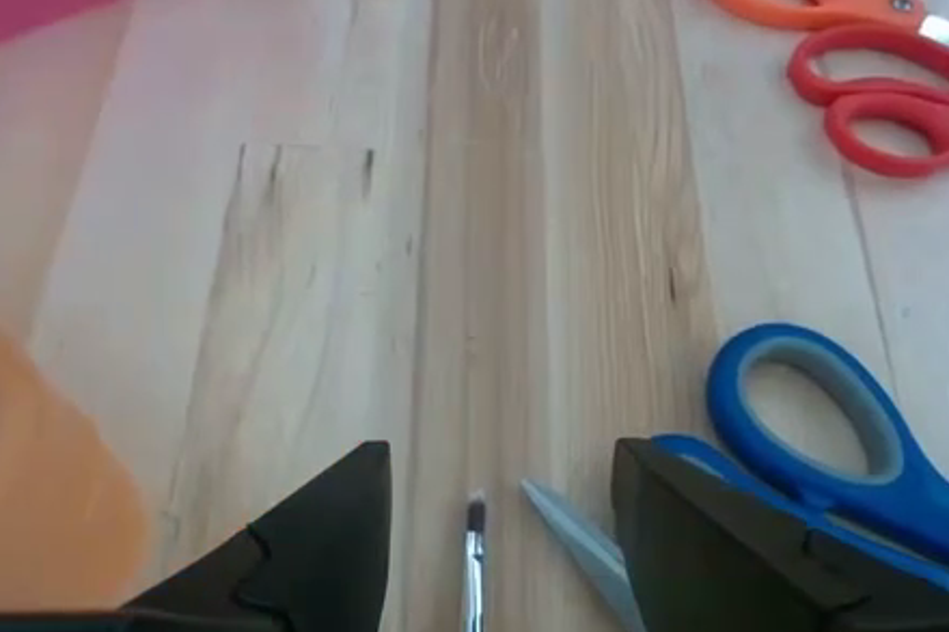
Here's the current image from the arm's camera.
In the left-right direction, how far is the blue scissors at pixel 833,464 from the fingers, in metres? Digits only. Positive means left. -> -0.081
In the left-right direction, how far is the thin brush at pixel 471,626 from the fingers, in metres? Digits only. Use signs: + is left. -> 0.005
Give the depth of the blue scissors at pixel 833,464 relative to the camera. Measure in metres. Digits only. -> 0.165
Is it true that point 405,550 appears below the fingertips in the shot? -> yes
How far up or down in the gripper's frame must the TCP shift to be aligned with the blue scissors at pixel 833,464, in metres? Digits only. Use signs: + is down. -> 0.026
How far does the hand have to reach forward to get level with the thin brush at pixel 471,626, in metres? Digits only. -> 0.023
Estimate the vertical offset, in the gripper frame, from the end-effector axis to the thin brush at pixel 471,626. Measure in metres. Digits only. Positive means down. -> 0.050
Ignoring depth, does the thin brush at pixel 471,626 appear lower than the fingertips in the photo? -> yes
